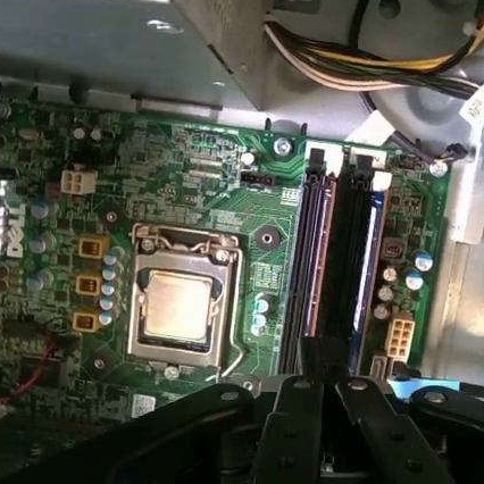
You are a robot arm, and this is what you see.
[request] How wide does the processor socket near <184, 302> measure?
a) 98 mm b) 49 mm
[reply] b)
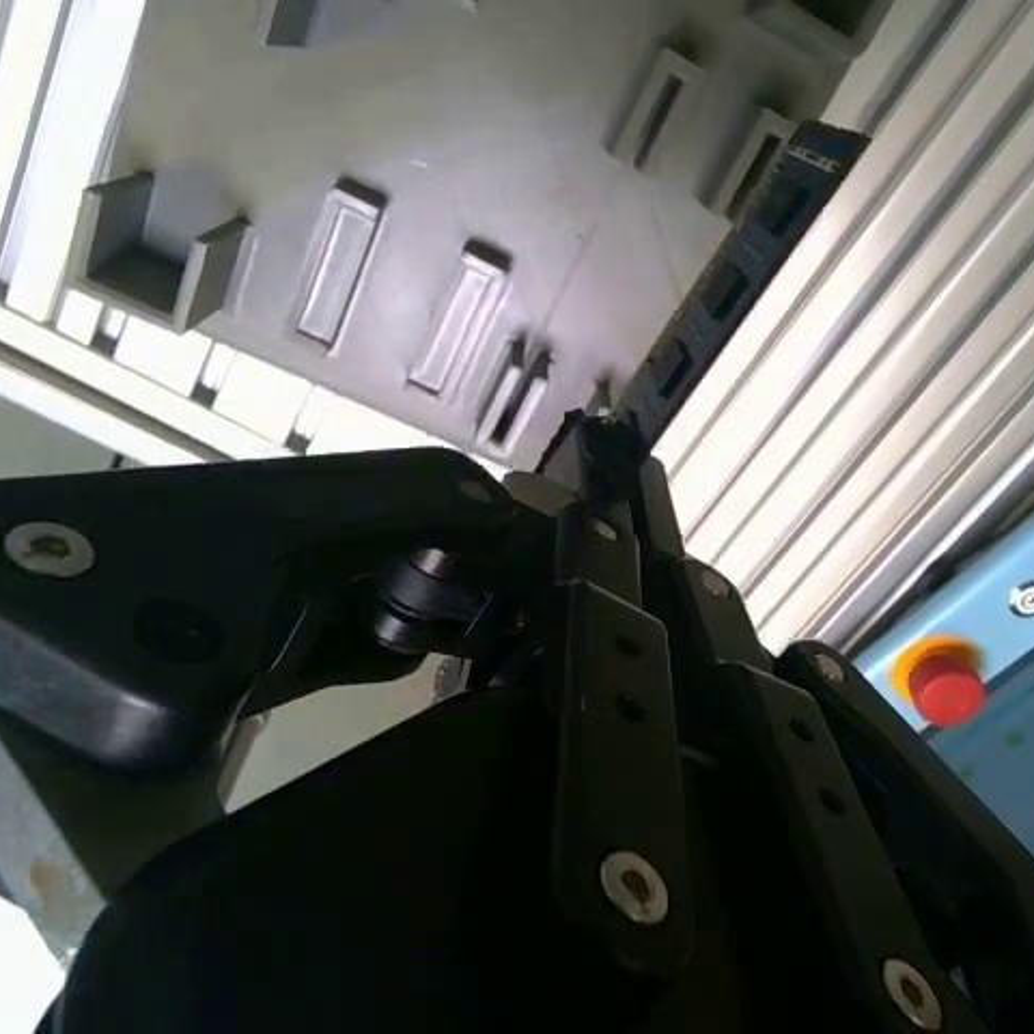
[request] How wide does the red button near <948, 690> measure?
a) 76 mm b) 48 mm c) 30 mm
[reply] c)
